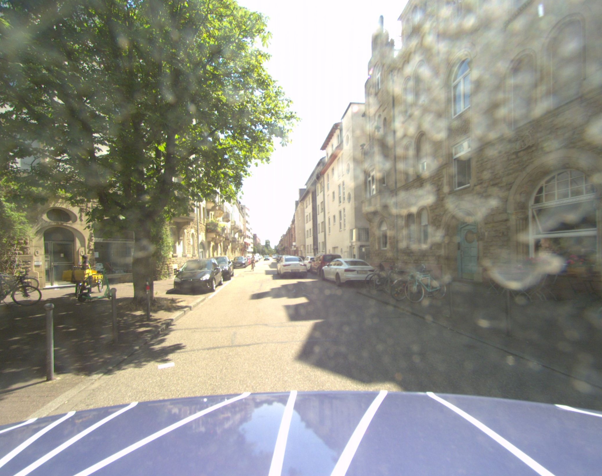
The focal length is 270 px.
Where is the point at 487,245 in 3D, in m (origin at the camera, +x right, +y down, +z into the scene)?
(6.92, 0.30, 10.09)

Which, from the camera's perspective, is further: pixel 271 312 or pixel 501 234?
pixel 501 234

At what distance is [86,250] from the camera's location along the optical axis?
1398 cm

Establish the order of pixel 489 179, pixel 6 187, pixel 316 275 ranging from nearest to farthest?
pixel 6 187, pixel 489 179, pixel 316 275

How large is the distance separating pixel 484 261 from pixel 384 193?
8.36 metres

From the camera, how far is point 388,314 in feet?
24.1

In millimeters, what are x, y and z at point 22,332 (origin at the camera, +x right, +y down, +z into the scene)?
(-6251, 2114, 5651)

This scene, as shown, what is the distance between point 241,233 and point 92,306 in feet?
210

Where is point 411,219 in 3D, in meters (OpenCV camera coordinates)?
(6.34, -1.03, 15.61)

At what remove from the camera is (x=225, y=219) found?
44.9 metres

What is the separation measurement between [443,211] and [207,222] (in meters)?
25.9

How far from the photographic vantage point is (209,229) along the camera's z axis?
103ft

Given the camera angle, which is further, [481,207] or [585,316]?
[481,207]

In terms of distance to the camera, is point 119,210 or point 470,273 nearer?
point 119,210

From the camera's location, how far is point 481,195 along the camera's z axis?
10440 millimetres

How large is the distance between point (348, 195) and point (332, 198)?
20.3 feet

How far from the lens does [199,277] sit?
11.7 metres

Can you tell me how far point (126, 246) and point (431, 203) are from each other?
18.9 meters

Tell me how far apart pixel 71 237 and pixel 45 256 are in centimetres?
147

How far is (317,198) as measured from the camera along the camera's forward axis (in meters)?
40.8

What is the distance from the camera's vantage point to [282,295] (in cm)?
1075

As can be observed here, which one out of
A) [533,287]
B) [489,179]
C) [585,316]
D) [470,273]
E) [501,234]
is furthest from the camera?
[470,273]

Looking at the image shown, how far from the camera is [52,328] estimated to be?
596 cm
